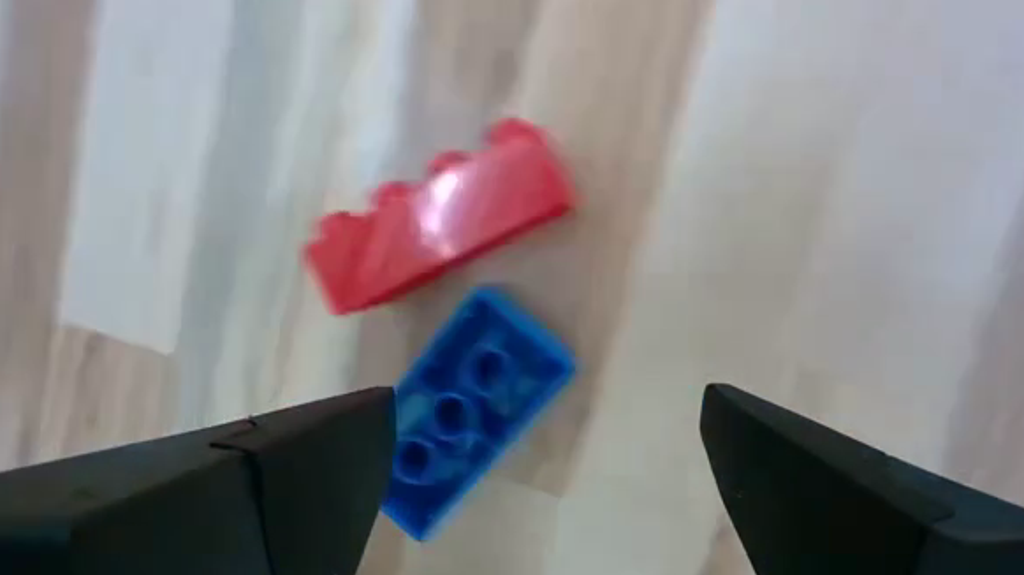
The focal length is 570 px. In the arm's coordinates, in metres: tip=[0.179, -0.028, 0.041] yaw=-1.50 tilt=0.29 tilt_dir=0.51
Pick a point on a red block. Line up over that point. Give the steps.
Red block: pixel (493, 192)
Going straight down, the gripper lands at: (555, 372)
Error right in the image ≈ -0.015 m
Error up in the image ≈ 0.046 m
Image right, in the arm's axes = (cos(yaw), sin(yaw)) = (cos(-1.50), sin(-1.50)) = (0.071, -0.997)
Image up, in the arm's axes = (-sin(yaw), cos(yaw)) = (0.997, 0.071)
Move = error right × image right + error up × image up = -0.015 × (0.071, -0.997) + 0.046 × (0.997, 0.071) = (0.045, 0.018) m
New position = tip + move = (0.179, -0.028) + (0.045, 0.018) = (0.224, -0.010) m
Distance to move = √(0.045² + 0.018²) = 0.048 m
Lined up already (within 0.02 m)? 0.048 ≥ 0.02, so no
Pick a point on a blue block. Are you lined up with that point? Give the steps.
Blue block: pixel (493, 368)
Going straight down, the gripper lands at: (555, 372)
Error right in the image ≈ -0.016 m
Error up in the image ≈ 0.000 m
Image right, in the arm's axes = (cos(yaw), sin(yaw)) = (cos(-1.50), sin(-1.50)) = (0.071, -0.997)
Image up, in the arm's axes = (-sin(yaw), cos(yaw)) = (0.997, 0.071)
Move = error right × image right + error up × image up = -0.016 × (0.071, -0.997) + 0.000 × (0.997, 0.071) = (-0.001, 0.016) m
New position = tip + move = (0.179, -0.028) + (-0.001, 0.016) = (0.178, -0.012) m
Distance to move = √((-0.001)² + 0.016²) = 0.016 m
Lined up (within 0.02 m)? 0.016 < 0.02, so yes
